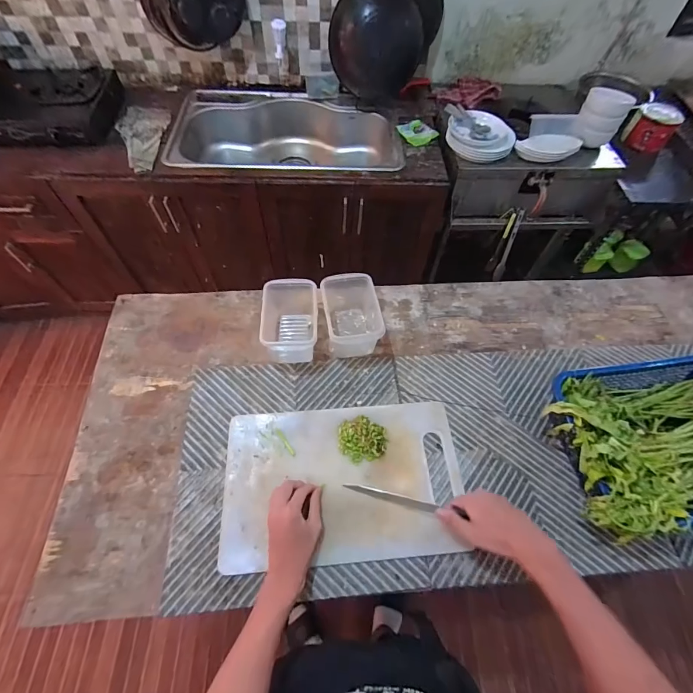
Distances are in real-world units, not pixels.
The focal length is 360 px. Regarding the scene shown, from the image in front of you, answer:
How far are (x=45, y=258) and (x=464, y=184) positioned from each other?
177.5 centimetres

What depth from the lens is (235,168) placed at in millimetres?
1179

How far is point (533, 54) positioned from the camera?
1.387 meters

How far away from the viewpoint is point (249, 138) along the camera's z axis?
1.539 metres

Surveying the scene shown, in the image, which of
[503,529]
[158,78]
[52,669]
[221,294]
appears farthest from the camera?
[158,78]

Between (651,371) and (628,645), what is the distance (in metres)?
0.486

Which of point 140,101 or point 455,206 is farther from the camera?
point 140,101

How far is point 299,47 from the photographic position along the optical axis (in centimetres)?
138.2

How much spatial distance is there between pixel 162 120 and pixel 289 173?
56.7 cm

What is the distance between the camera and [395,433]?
0.653 meters

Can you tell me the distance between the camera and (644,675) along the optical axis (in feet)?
1.102

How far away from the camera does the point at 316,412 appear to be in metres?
0.672

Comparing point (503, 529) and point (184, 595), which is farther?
point (184, 595)

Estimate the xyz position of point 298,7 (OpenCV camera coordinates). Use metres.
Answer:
(-0.171, -1.218, 1.292)

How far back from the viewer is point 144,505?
1.955 feet

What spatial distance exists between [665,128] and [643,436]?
128.0 centimetres

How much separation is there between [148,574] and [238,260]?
1218 mm

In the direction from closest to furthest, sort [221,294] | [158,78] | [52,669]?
[221,294] < [52,669] < [158,78]

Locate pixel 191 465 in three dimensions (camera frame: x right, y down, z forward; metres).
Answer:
(-0.268, 0.207, 0.621)

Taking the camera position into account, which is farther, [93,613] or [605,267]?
[605,267]

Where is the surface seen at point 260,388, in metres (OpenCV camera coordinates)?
(-0.166, 0.081, 0.697)

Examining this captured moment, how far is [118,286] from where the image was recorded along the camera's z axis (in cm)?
174.6

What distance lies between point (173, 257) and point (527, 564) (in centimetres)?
158.4
